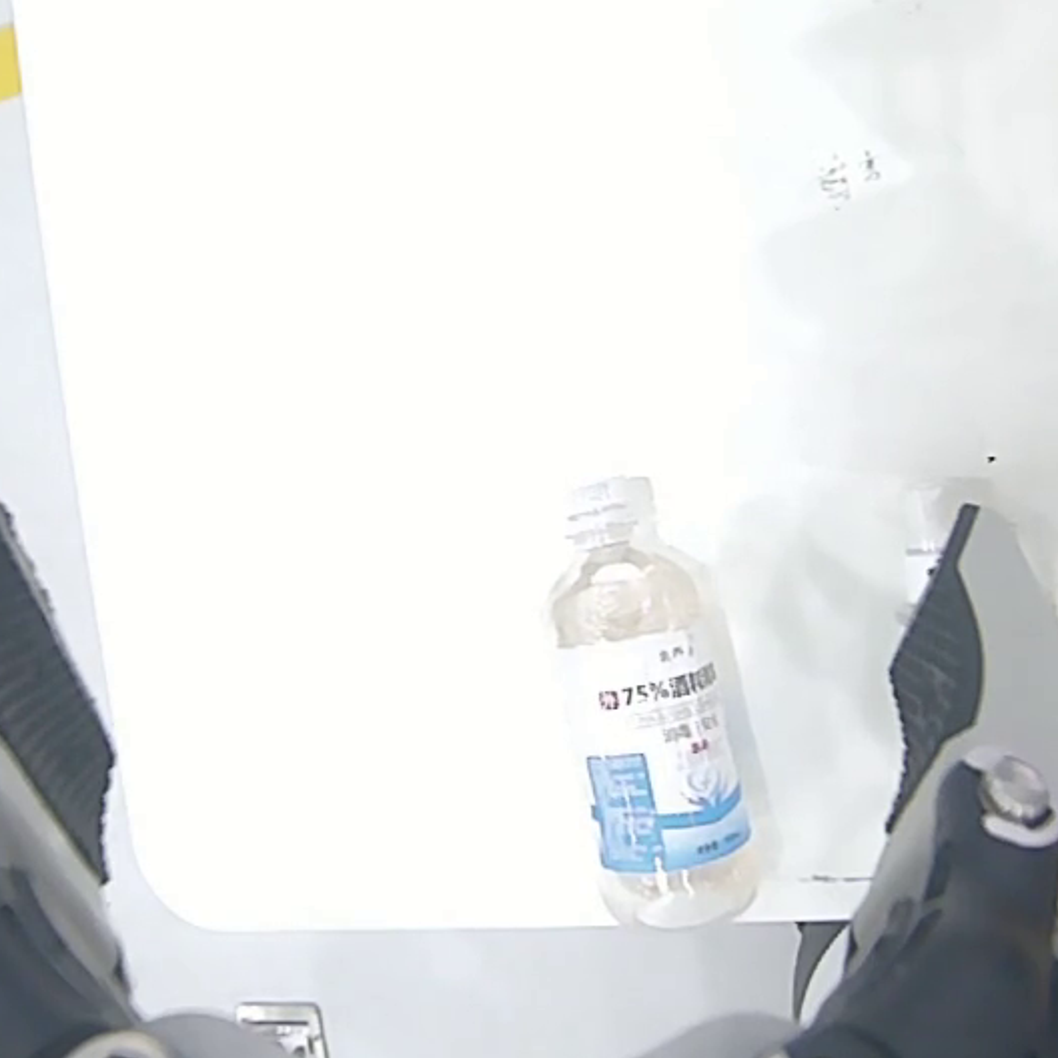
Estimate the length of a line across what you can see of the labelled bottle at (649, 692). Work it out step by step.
True size ~ 17.9 cm
Endpoints: (601, 480), (702, 925)
Apparent size = sqrt((702 - 601)**2 + (925 - 480)**2) = 456 px
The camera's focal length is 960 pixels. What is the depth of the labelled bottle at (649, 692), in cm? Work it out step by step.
Depth = focal length * true size / apparent size = 960 * 17.9 / 456 = 37.7 cm
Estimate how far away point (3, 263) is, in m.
1.297
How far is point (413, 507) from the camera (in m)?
0.464
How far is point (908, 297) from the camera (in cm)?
39.7
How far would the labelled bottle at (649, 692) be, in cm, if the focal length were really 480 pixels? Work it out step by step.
Depth = focal length * true size / apparent size = 480 * 17.9 / 456 = 18.8 cm
